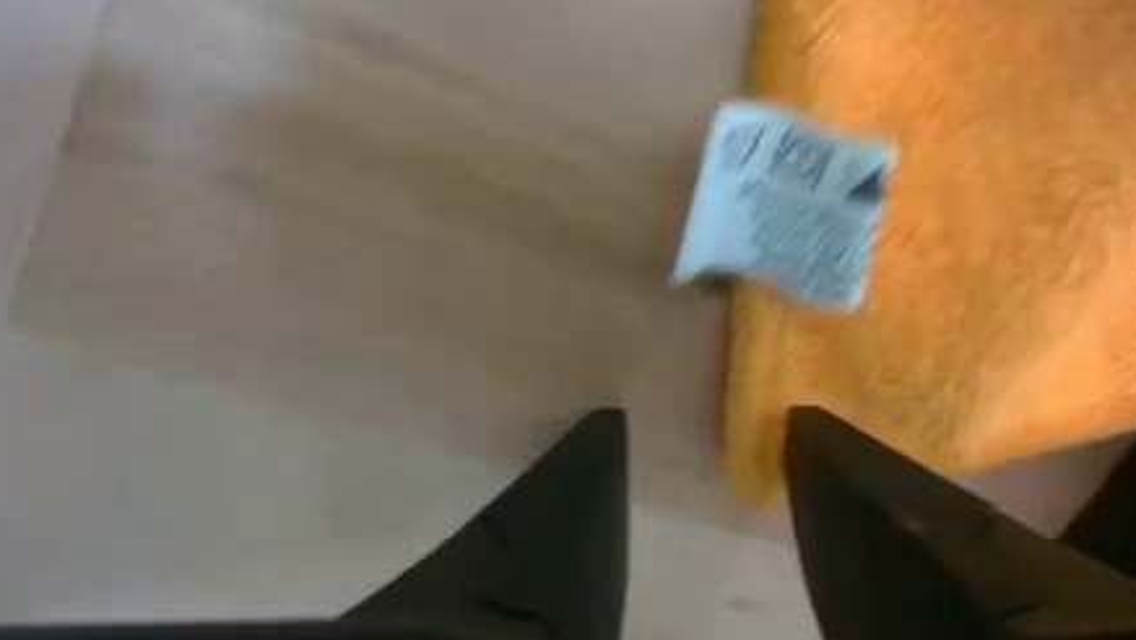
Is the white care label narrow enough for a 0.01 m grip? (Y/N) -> N.
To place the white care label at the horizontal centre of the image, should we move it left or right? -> Left.
